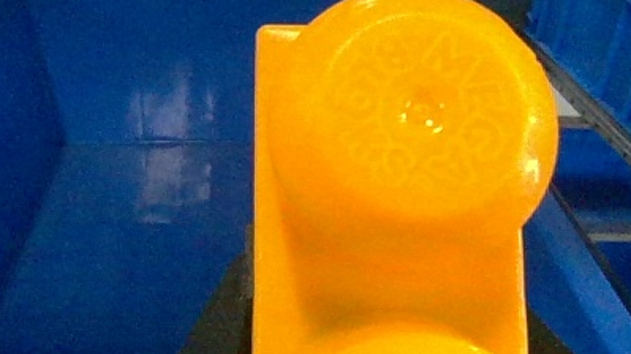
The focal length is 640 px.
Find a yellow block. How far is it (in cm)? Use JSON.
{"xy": [410, 135], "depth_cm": 6.1}
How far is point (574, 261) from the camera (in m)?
0.274
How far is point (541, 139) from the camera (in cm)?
6.2
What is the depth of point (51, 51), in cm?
56.9
